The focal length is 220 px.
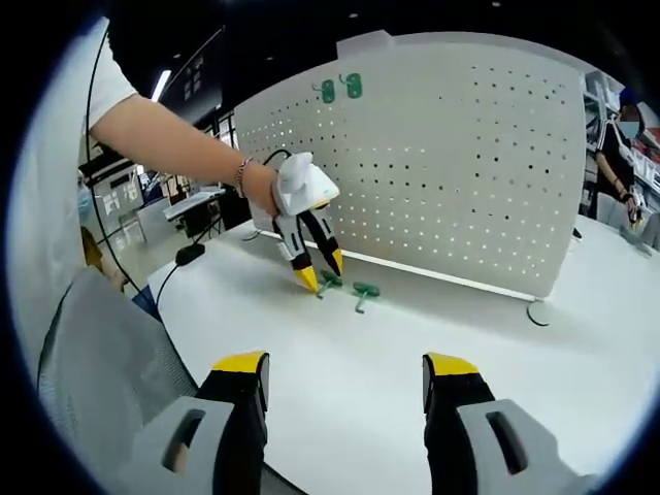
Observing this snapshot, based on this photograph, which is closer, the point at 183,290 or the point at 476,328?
the point at 476,328

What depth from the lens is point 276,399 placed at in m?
0.188

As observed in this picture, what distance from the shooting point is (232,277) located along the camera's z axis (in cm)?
40.9

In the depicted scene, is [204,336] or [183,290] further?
[183,290]

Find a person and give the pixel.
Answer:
(619, 155)

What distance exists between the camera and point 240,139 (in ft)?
1.554

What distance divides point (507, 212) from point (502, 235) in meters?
0.035

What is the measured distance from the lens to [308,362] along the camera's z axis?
9.18 inches

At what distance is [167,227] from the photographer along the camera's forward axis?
3224 mm

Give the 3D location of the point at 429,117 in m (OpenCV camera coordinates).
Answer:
(0.119, -0.186, 0.238)

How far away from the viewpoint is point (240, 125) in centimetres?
44.9

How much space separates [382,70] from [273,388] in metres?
0.440

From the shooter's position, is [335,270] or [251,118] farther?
[251,118]

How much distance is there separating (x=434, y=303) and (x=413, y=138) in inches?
9.51

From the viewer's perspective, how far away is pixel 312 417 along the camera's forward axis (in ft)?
0.560

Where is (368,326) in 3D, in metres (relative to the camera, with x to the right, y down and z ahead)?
(0.035, 0.096, 0.277)

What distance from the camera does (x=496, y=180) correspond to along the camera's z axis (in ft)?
0.742

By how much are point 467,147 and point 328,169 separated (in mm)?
240
